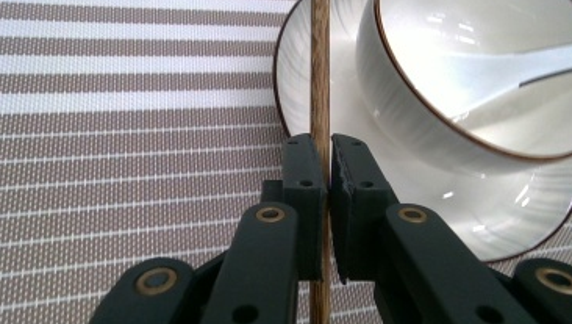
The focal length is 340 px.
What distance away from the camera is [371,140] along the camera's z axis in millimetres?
188

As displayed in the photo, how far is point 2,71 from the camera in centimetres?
17.4

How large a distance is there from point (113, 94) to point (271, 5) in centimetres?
11.1

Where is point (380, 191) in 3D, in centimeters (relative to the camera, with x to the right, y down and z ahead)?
(2.2, 0.7, 7.9)

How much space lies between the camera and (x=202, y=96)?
0.618ft

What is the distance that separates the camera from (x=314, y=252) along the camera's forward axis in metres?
0.085

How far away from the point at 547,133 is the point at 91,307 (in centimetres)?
22.2

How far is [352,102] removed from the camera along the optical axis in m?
0.194

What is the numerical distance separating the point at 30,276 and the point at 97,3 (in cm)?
14.8

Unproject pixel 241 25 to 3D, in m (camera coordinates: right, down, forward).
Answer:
(-0.027, -0.083, 0.210)

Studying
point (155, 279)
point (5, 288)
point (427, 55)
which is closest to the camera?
point (155, 279)

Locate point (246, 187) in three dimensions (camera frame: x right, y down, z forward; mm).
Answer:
(-20, 13, 174)

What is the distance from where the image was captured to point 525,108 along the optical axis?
17.4cm

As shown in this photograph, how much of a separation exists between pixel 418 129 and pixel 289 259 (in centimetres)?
9.3

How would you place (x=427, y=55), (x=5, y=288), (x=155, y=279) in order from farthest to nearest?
(x=427, y=55)
(x=5, y=288)
(x=155, y=279)

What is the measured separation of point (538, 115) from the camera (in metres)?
0.171

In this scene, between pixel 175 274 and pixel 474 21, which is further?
pixel 474 21

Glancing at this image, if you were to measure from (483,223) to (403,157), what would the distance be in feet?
0.180

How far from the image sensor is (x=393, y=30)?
0.176 m

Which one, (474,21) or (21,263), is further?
(474,21)

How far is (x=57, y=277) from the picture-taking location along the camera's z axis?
0.146 meters

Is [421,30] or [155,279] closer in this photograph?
[155,279]

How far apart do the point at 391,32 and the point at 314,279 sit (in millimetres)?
142
